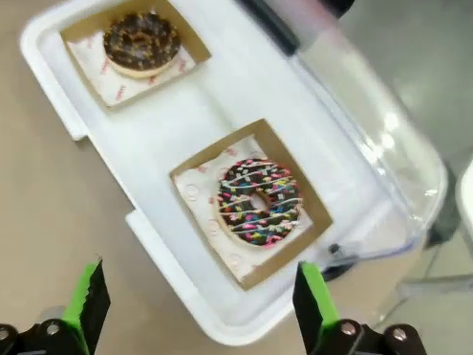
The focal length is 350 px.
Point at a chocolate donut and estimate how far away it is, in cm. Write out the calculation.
Position in the image: (142, 42)
Opposite edges: (103, 44), (181, 39)
Size in the image = √((181 - 103)² + (44 - 39)²) = 78 px
True size ≈ 9.3 cm
Depth = focal length × true size / size in the image = 350 × 9.3 / 78 = 41.7 cm
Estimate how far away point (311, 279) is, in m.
0.118
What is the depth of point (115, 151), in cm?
37.1
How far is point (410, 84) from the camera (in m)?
1.725
